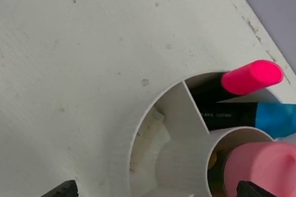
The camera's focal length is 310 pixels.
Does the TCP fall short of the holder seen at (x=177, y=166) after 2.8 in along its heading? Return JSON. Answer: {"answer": false}
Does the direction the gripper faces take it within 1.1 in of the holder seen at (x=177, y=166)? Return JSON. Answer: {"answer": false}
